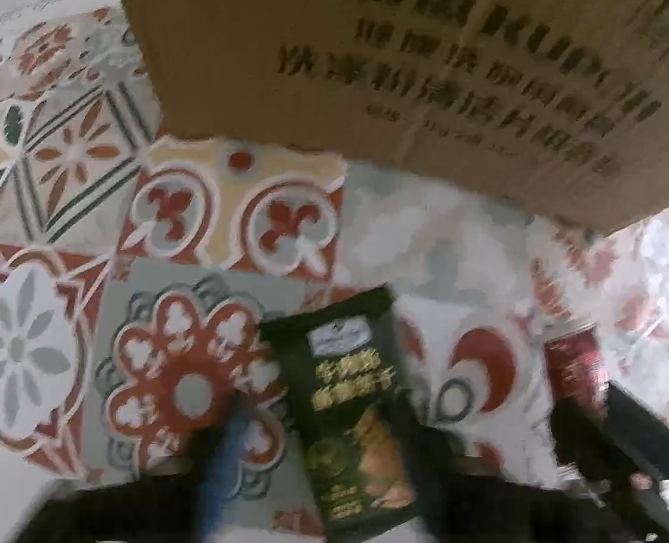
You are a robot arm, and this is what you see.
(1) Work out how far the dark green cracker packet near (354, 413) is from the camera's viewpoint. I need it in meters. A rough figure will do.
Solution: Around 0.12 m.
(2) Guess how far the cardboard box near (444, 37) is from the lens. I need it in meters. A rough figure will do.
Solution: Around 0.08 m.
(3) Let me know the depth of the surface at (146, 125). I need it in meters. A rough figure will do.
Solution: Around 0.15 m.
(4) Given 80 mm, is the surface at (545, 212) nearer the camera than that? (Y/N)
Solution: N.
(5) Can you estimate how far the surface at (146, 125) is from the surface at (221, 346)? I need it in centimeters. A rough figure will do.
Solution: Around 11 cm.
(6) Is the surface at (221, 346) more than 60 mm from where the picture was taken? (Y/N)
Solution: Y.
